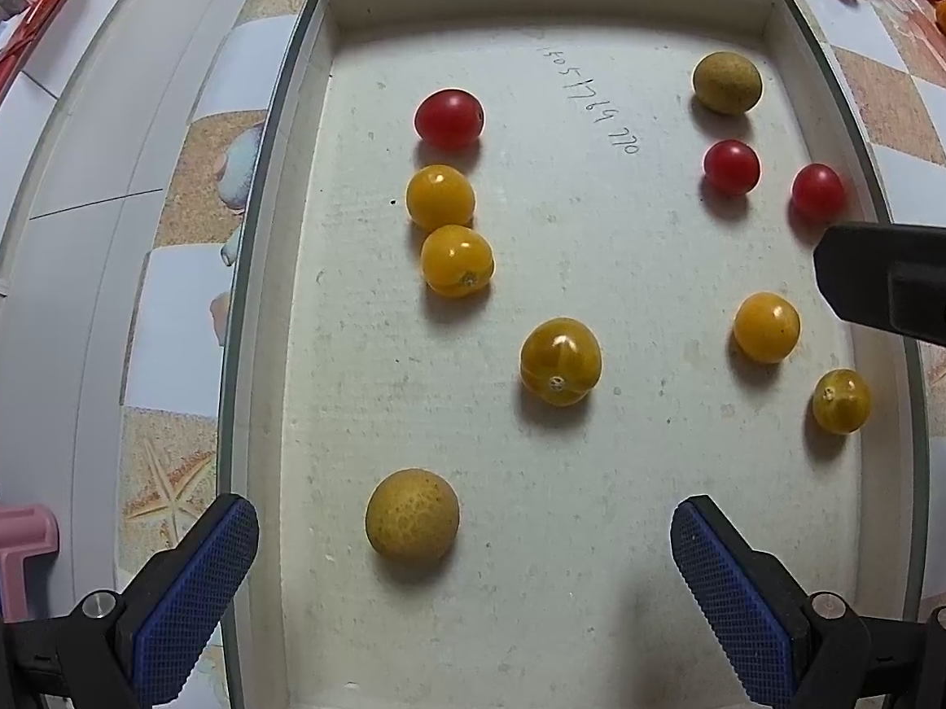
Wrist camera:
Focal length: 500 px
Ranking the larger yellow tomato located at 561,361 and the red cherry tomato located at 448,117 by distance from the camera, which comes out farther?
The red cherry tomato is deeper.
Which object lies further away from the lens, the shallow white tray or the tan round fruit located at 412,514?
I think the shallow white tray.
What's the range from the camera to the greenish-brown round fruit located at 728,80 in centimeters?
I'd estimate 14.5 cm.
How much jaw opening does the larger yellow tomato located at 561,361 require in centimeters?
Somewhere near 2.3 cm.
How wide does the hand have to open to take the tan round fruit located at 412,514 in centimeters?
I'd put it at 2.5 cm.
